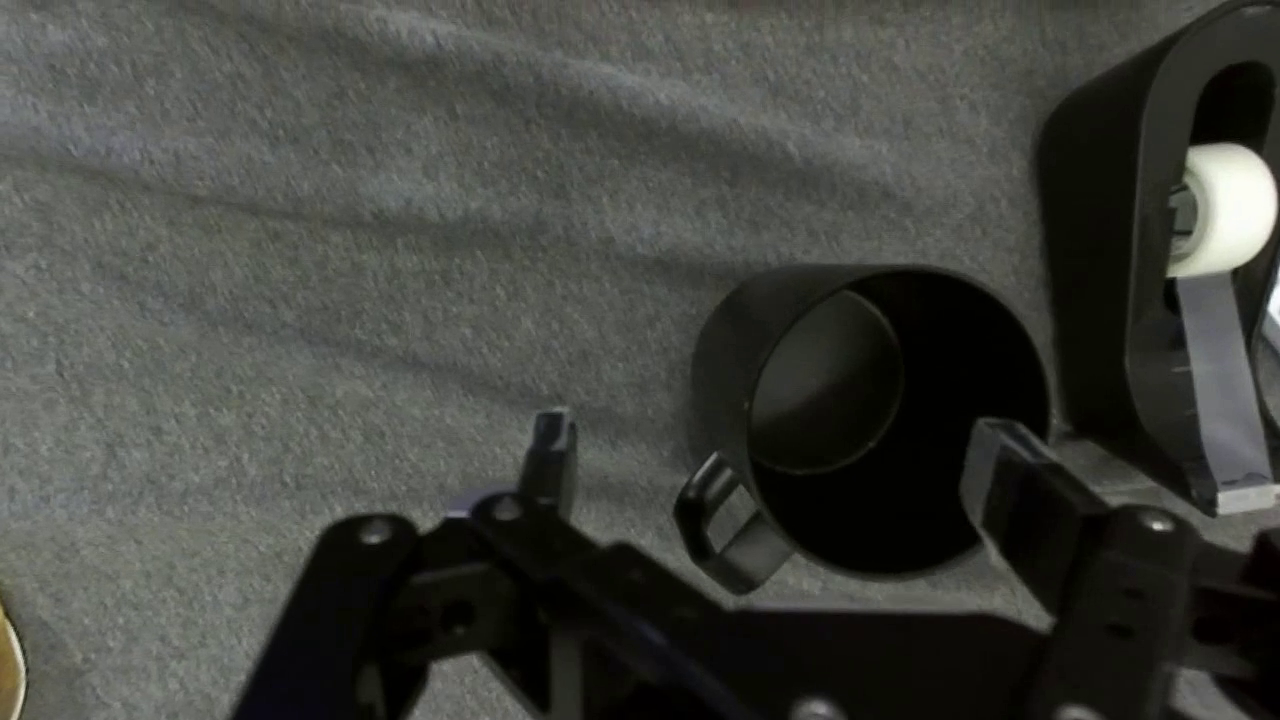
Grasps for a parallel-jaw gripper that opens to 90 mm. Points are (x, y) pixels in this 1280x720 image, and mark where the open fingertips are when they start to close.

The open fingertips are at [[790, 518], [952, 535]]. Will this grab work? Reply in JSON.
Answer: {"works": false, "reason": "finger_hits_object"}

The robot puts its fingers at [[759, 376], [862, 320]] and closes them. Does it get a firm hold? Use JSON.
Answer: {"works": false, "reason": "too_narrow"}

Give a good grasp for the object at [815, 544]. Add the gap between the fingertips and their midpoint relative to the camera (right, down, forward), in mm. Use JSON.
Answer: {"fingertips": [[697, 421], [970, 490]], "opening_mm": 90, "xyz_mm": [60, 28, 224]}

